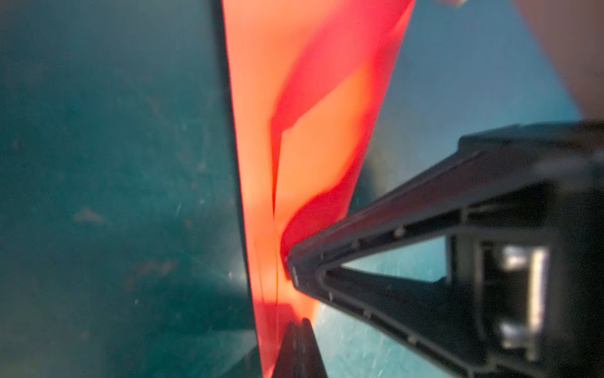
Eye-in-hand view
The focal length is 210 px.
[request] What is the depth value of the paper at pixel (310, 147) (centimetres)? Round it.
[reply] It's roughly 9 centimetres from the lens.
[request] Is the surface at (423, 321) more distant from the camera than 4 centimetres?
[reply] yep
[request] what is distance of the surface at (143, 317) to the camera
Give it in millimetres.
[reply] The camera is 73 millimetres from the surface at (143, 317).
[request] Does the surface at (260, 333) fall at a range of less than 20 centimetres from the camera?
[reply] yep
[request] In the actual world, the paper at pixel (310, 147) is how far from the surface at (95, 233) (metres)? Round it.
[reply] Around 0.08 metres.
